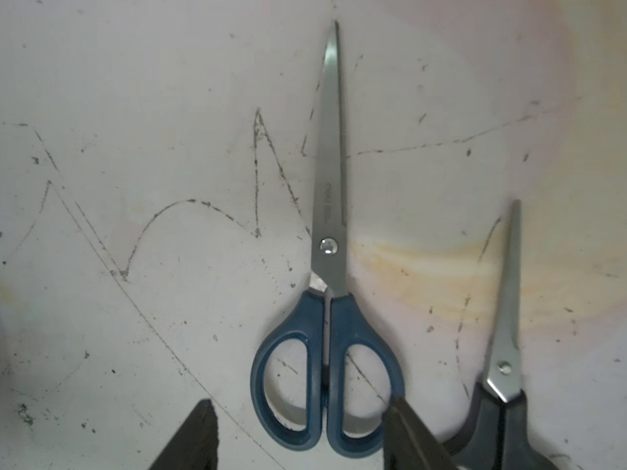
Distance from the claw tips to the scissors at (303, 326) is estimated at 4.9 centimetres.
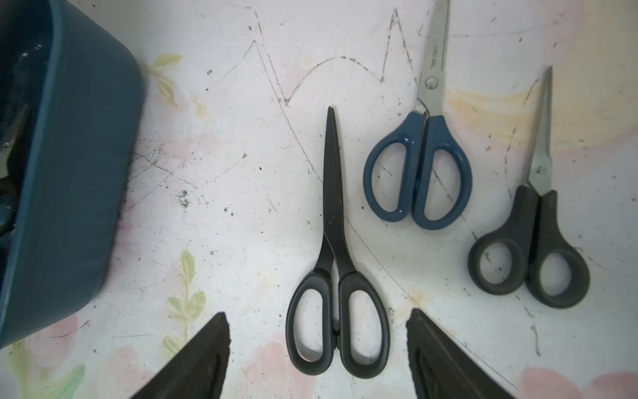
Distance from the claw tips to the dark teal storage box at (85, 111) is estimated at 19.4 centimetres.
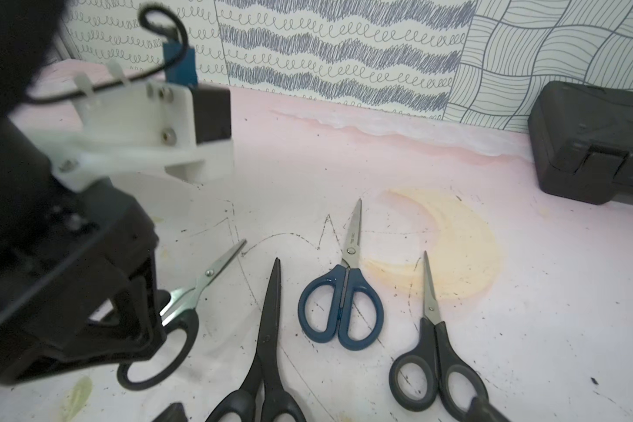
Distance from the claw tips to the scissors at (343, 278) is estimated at 16.0 centimetres.
